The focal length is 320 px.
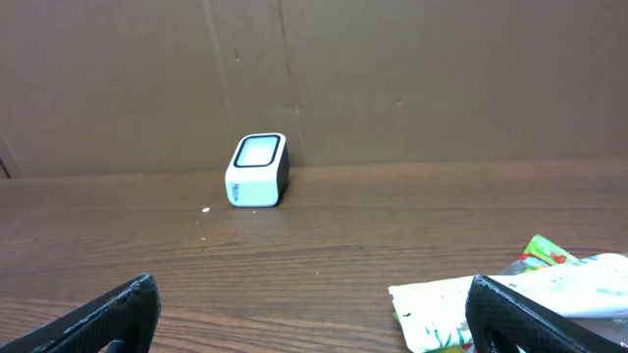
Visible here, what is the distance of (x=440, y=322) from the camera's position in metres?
0.25

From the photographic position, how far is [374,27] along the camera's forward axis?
21.74 inches

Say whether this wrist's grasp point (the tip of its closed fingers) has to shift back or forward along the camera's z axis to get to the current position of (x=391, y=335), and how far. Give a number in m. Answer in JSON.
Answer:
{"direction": "forward", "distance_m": 0.189}

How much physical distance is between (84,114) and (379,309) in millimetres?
788

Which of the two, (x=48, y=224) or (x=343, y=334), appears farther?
(x=48, y=224)

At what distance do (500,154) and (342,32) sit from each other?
36.8cm

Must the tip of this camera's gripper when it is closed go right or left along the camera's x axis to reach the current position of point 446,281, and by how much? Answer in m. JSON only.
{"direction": "right", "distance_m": 0.122}

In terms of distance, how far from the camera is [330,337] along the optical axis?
0.29 meters

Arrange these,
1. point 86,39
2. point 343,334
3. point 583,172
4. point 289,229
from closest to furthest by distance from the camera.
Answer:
point 343,334
point 289,229
point 583,172
point 86,39

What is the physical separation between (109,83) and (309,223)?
56.9cm

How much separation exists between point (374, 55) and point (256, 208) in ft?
1.12

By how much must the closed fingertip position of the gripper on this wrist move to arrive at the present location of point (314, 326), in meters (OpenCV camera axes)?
(0.003, 0.110, 0.209)

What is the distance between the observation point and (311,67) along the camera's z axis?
1.970ft

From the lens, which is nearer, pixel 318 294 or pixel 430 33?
pixel 318 294

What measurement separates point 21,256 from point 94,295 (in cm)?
21.1

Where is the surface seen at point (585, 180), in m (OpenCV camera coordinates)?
(0.407, 0.009, 0.468)

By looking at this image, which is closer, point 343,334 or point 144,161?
point 343,334

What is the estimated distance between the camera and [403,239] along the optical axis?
1.326 feet

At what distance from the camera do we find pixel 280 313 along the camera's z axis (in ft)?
1.06

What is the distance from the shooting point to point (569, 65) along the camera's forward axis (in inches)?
20.17

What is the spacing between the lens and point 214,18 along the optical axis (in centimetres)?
59.9

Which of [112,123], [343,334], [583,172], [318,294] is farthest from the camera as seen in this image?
[112,123]

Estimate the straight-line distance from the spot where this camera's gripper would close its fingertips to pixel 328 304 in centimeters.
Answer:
25.2

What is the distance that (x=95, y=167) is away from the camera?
2.622ft

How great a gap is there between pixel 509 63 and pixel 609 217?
0.920 feet

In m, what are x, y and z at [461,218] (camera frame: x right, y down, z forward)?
(0.202, 0.058, 0.427)

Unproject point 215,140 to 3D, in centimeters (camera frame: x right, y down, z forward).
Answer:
(-21.1, -7.6, 70.1)
